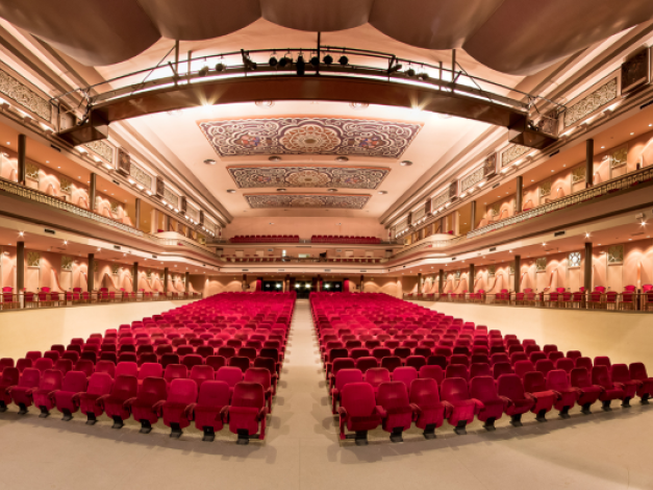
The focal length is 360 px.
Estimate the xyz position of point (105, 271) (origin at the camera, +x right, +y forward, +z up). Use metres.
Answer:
(-13.03, 20.15, -1.56)

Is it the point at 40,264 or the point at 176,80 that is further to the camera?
the point at 40,264

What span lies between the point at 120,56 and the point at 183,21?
136 centimetres

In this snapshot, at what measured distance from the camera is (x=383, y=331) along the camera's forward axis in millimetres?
10530

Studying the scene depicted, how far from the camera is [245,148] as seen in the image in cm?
1802

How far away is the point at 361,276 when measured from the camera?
35407mm

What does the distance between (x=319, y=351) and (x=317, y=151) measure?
1171 centimetres

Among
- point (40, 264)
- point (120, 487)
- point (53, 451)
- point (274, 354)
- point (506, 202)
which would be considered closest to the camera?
point (120, 487)

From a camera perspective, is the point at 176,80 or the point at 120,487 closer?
the point at 120,487

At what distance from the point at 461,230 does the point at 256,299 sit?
51.8 feet

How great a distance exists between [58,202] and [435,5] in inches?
530

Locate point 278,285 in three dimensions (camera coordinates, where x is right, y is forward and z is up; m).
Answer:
(-4.95, 35.92, -4.08)

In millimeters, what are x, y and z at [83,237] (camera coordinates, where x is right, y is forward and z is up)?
(-9629, 13497, 312)

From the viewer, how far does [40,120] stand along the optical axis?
11.0 metres

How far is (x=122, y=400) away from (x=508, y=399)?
5.34 meters

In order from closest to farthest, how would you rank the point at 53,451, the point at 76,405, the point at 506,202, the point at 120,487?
the point at 120,487, the point at 53,451, the point at 76,405, the point at 506,202

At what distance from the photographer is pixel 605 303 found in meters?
10.5

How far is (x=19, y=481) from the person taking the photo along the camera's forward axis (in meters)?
3.42

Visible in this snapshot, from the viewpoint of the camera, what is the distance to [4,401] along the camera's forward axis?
531 centimetres

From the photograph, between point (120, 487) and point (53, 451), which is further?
point (53, 451)

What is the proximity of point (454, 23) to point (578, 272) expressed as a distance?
13.7 metres

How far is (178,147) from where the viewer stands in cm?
1761

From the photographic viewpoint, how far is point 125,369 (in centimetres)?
572
